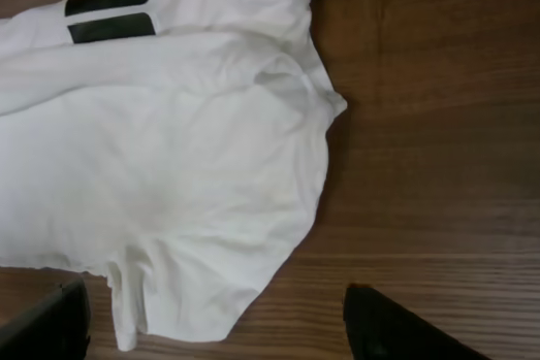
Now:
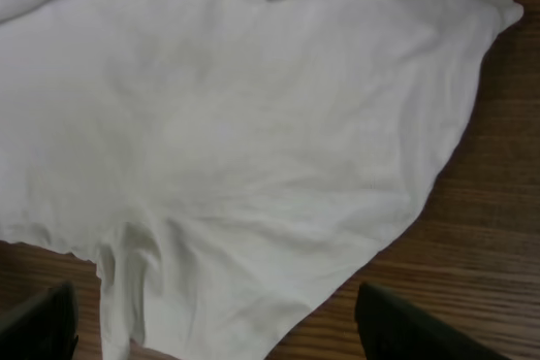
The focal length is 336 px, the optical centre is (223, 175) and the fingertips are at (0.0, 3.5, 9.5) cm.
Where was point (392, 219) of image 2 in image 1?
[298, 227]
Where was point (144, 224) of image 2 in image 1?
[139, 244]
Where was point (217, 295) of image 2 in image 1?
[195, 289]
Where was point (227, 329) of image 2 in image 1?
[204, 312]
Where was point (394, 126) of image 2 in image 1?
[291, 169]
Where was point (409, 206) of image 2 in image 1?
[307, 218]
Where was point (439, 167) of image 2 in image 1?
[318, 194]
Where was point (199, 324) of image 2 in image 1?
[184, 311]
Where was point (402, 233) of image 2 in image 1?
[306, 235]
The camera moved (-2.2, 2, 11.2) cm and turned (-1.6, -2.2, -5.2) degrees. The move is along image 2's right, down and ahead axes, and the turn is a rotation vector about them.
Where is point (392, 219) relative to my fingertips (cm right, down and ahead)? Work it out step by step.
Same point in image 1: (298, 227)
Lens distortion: small
With the camera's turn undone = (298, 227) rotated by (1.6, 2.2, 5.2) degrees = (307, 225)
Shift in x = 307 - 392 = -85 px
Pixels from centre = 307 - 223 = 84 px
Depth = (focal length × move right - pixels from centre × move ahead) / shift = (336 × (-2.2) - 84 × 11.2) / (-85) = (-739.2 - 940.8) / (-85) = -1680 / (-85) = 19.8 cm
Right of the camera = (x - centre x) × depth / focal length = (392 - 223) × 19.8 / 336 = 10.0 cm
Down from the camera = (y - centre y) × depth / focal length = (219 - 175) × 19.8 / 336 = 2.6 cm
Offset = (right, down, depth) - fingertips = (10.0, 2.6, 19.8) - (0.0, 3.5, 9.5) = (10.0, -0.9, 10.3) cm
Between the fingers? no
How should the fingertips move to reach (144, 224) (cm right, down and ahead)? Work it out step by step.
Same point in image 1: (139, 244)
Lens distortion: small
With the camera's turn undone = (139, 244) rotated by (1.6, 2.2, 5.2) degrees = (148, 227)
Shift in x = 148 - 144 = 4 px, too small to triangulate
Estimated depth ≈ 26.1 cm
Right of the camera = (x - centre x) × depth / focal length = (144 - 223) × 26.1 / 336 = -6.1 cm
Down from the camera = (y - centre y) × depth / focal length = (224 - 175) × 26.1 / 336 = 3.8 cm
Offset = (right, down, depth) - fingertips = (-6.1, 3.8, 26.1) - (0.0, 3.5, 9.5) = (-6.1, 0.3, 16.6) cm
Between the fingers? no
